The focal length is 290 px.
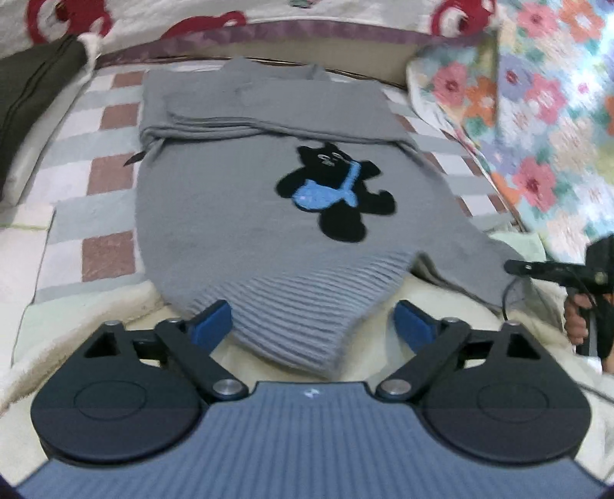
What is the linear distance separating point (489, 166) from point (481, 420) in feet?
2.732

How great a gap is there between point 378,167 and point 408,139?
134 millimetres

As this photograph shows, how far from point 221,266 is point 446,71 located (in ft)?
2.858

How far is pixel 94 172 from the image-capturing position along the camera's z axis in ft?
1.011

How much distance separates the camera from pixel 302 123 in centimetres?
46.9

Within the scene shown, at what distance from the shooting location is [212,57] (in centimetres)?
53.8

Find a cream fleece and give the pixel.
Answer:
[441, 299]

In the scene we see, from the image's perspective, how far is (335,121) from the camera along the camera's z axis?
50.2 centimetres

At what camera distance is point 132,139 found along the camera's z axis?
14.05 inches

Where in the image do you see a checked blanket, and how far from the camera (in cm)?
[111, 184], 31.1 cm

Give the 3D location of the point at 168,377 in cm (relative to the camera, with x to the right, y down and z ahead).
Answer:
(-3.6, 3.6, 6.0)

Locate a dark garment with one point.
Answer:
[35, 96]

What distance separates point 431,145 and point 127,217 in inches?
25.92

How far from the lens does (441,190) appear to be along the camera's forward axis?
1.731 ft

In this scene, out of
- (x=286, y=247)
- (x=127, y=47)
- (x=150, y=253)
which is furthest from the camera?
(x=127, y=47)

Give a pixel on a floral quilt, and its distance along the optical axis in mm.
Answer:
[537,96], 578 mm

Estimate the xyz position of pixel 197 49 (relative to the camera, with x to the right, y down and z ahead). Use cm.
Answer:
(-25.1, -41.7, 50.8)

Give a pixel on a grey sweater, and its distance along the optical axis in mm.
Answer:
[238,215], 357 mm

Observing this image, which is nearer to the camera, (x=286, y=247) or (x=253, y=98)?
(x=286, y=247)

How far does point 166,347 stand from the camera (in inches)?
2.97

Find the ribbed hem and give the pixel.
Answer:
(303, 307)

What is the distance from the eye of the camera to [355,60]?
67.2cm

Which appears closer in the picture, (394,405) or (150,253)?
(394,405)
